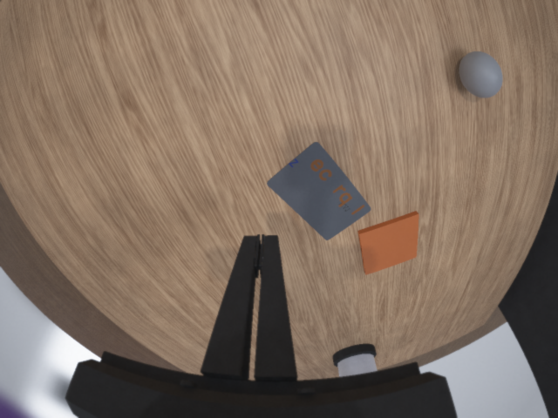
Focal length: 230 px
Quick sanity check: the ball near x=480, y=74 more than 50 millimetres out from the camera? Yes.
The tile near x=389, y=242 — depth? Use a full sentence. In this image, the depth of the tile near x=389, y=242 is roughly 220 millimetres.
Please determine how far apart the ball near x=480, y=74 and the card near x=319, y=192 are. Reply in plain English. Straight-line distance, the ball near x=480, y=74 to the card near x=319, y=192: 168 millimetres.
Need depth of the card near x=319, y=192 from the camera. Use a full sentence. The depth of the card near x=319, y=192 is 193 millimetres.
Estimate the camera's range to the point at x=340, y=165. Use a full sentence. The distance from the camera to the point at x=340, y=165 is 181 millimetres.
what is distance of the point at x=517, y=157 to the camera
Use a full sentence. The distance between the lens and the point at x=517, y=157 is 168 millimetres.
Tell me the distance from the viewpoint to the point at x=470, y=294. Use a full sentence. The point at x=470, y=294 sits 316 millimetres from the camera.
